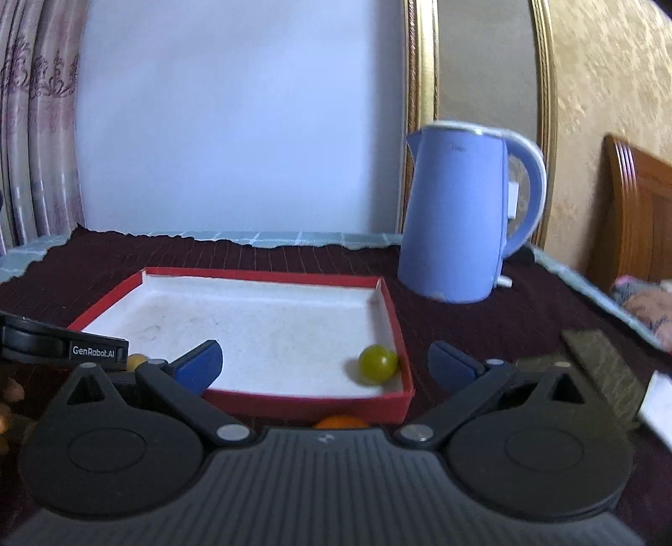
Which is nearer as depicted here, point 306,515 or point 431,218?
point 306,515

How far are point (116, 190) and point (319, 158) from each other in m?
0.755

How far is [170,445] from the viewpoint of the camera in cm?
4.8

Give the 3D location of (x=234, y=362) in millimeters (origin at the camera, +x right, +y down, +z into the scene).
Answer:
(-82, 87, 271)

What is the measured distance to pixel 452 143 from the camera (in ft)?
1.121

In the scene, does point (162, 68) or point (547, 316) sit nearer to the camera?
point (547, 316)

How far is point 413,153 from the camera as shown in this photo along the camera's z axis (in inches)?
16.26

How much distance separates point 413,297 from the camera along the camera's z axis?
1.313 ft

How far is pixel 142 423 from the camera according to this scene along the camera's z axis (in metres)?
0.053

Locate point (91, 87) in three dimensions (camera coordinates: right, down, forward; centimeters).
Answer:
(-89.7, -68.9, 80.1)

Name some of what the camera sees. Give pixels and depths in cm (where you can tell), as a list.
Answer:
- white sheet [660, 403]
- blue kettle [457, 219]: 36.7 cm
- orange fruit [341, 421]: 18.1 cm
- green grape [375, 363]: 23.5 cm
- shallow red tray [390, 323]: 29.8 cm
- small yellow fruit [137, 360]

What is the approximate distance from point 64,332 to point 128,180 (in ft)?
3.352

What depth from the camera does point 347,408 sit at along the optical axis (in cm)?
19.8

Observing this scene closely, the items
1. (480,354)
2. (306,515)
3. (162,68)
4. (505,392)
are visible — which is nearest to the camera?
(306,515)

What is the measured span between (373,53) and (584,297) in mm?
756

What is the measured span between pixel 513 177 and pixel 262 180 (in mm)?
685

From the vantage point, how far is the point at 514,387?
0.071 metres

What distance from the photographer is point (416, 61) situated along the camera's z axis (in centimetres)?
59.6
